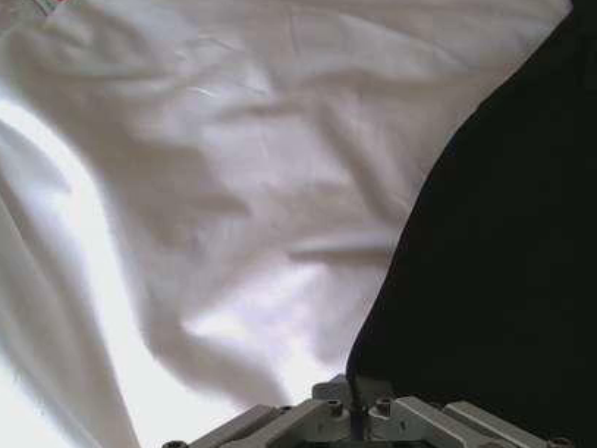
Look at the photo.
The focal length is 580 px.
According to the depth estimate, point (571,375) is 290 millimetres from the camera.
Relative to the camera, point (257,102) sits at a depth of 388 millimetres.
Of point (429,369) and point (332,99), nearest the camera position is point (429,369).
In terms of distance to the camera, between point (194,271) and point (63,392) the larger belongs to point (194,271).
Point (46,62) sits 375 millimetres from the camera.
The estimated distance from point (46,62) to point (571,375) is 360 millimetres.
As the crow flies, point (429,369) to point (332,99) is 199 millimetres.
